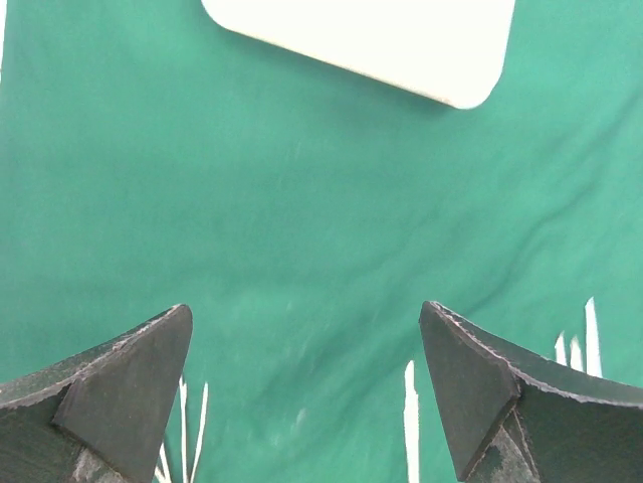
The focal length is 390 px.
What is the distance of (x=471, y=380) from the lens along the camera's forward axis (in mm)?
99

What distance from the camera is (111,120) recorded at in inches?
11.31

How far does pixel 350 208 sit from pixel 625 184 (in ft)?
0.98

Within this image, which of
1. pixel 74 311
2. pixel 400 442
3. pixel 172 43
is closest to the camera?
pixel 74 311

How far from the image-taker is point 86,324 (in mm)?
276

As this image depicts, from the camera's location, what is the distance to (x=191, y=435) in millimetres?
290

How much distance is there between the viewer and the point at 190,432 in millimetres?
290

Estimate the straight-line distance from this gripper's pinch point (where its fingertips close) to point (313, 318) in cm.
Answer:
17.1

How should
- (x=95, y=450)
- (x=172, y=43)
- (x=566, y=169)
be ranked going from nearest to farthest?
(x=95, y=450), (x=172, y=43), (x=566, y=169)

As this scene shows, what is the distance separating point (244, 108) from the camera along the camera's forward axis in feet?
1.02

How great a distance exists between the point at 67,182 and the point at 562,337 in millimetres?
446

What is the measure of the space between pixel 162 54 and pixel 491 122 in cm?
29.3

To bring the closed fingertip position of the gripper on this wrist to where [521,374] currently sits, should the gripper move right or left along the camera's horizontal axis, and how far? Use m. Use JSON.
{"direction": "right", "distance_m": 0.048}

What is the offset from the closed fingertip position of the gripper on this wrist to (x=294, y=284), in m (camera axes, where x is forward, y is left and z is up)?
(0.166, 0.018, -0.007)

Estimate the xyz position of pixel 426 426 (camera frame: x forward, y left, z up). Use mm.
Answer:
(337, -85, -157)

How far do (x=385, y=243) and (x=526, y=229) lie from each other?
144 mm

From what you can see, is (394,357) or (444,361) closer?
(444,361)

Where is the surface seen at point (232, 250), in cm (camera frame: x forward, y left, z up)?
(30.4, 7.4, -0.4)

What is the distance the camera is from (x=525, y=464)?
0.242ft

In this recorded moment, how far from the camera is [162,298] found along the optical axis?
0.29 meters

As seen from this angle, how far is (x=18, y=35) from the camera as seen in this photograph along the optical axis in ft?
0.91

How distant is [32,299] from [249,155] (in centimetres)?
18.5

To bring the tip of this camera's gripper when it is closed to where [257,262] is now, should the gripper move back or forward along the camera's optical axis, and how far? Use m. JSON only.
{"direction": "forward", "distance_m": 0.160}

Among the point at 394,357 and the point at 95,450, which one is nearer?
the point at 95,450

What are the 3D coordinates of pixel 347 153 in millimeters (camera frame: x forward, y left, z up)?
(332, -16, 77)

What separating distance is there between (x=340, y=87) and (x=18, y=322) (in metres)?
0.30

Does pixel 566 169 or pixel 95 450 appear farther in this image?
pixel 566 169
